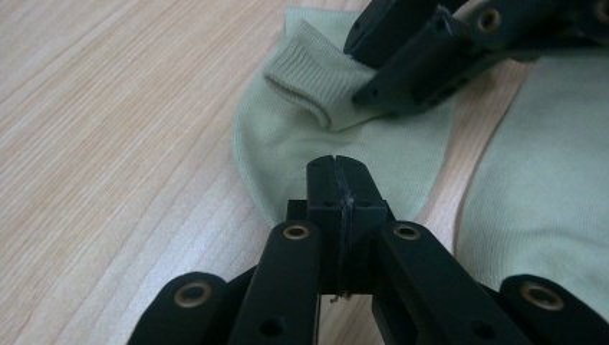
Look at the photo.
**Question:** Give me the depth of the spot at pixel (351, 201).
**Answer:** ~7.6 centimetres

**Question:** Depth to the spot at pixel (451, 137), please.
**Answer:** ~11.8 centimetres

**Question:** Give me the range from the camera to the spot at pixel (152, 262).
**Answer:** ~11.2 centimetres

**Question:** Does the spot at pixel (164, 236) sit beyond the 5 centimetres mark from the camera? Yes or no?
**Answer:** yes

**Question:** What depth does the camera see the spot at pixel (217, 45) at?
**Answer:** ~14.4 centimetres

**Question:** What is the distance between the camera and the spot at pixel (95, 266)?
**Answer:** ~11.3 centimetres

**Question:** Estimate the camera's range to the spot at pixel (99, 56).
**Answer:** ~14.8 centimetres

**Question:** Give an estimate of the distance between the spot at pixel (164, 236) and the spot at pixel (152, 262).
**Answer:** ~1.0 centimetres

